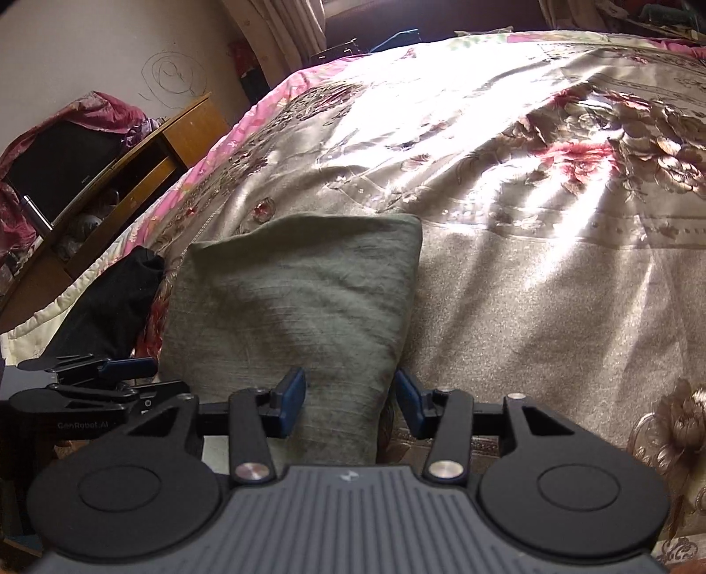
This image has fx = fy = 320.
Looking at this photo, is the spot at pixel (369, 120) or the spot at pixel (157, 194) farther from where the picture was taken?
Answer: the spot at pixel (157, 194)
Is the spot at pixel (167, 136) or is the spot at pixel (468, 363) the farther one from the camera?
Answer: the spot at pixel (167, 136)
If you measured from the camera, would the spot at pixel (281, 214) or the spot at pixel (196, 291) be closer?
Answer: the spot at pixel (196, 291)
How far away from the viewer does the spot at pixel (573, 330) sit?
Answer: 5.9 inches
